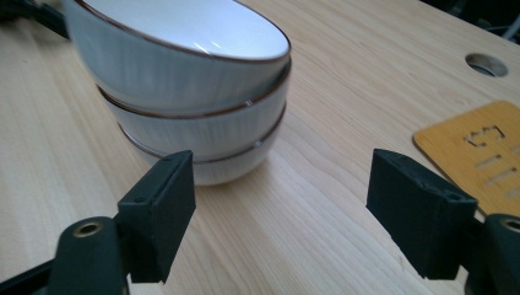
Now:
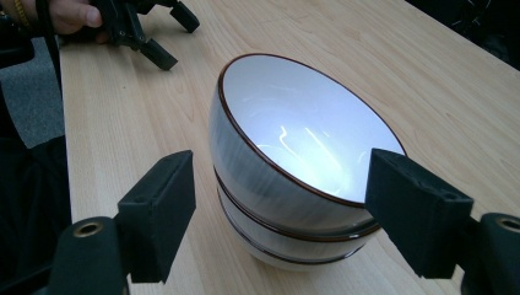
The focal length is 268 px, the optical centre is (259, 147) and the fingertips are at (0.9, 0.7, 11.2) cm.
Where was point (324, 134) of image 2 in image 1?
[213, 45]
